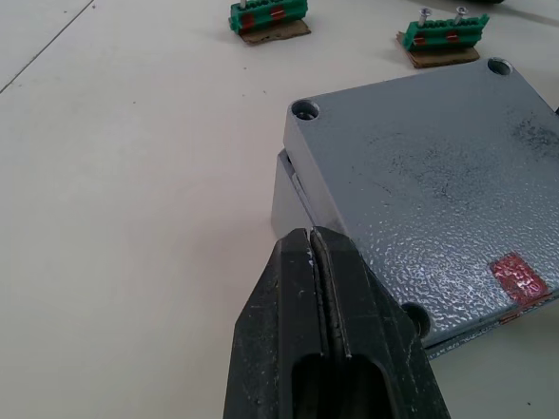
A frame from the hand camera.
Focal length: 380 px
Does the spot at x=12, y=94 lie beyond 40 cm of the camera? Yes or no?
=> No.
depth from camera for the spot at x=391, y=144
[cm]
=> 10.7 cm.
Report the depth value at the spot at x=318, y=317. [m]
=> 0.064 m.
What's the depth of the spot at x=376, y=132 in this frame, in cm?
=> 10.8 cm.
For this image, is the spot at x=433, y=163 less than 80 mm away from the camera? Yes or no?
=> No.
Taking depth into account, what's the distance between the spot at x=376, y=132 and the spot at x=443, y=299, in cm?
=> 4.9 cm.
